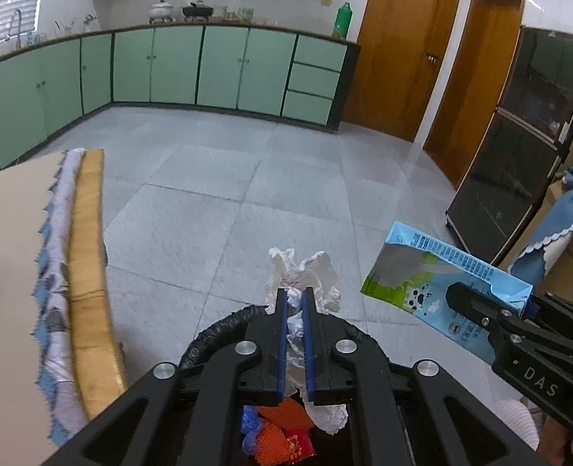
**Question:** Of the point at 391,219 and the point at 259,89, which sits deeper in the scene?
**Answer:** For the point at 391,219 versus the point at 259,89, the deeper object is the point at 259,89.

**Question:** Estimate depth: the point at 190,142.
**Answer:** From the viewpoint of this photo, the point at 190,142 is 1.47 meters away.

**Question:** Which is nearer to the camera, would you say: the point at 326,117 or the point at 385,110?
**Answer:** Weighing the point at 326,117 against the point at 385,110 for camera distance, the nearer is the point at 326,117.

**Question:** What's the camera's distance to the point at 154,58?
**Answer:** The z-distance from the camera to the point at 154,58 is 1.63 meters.

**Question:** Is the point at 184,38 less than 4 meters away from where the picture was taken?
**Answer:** Yes

